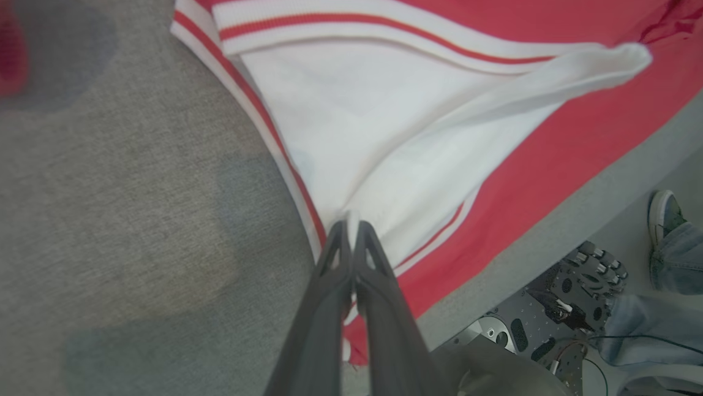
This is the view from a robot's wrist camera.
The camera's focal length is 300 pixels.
(1) For this image, determine the depth of the spot at pixel (555, 34). Report lengths in centimetres.
Solution: About 15.3 centimetres.
(2) The spot at pixel (135, 174) and the spot at pixel (476, 159): which of them is farther from the lens?
Solution: The spot at pixel (476, 159).
(3) Say how far the spot at pixel (55, 203) is from the spot at pixel (476, 159). Report lengths in centimetres.
Solution: About 16.9 centimetres.
(4) Camera-to-spot at pixel (273, 63) range? Report lengths in centimetres.
Solution: About 11.3 centimetres.
(5) distance the spot at pixel (273, 63) and the spot at pixel (135, 174)
Report lengths in centimetres.
Solution: About 6.6 centimetres.
(6) Let me know the depth of the spot at pixel (55, 203). Report lengths in centimetres.
Solution: About 10.6 centimetres.
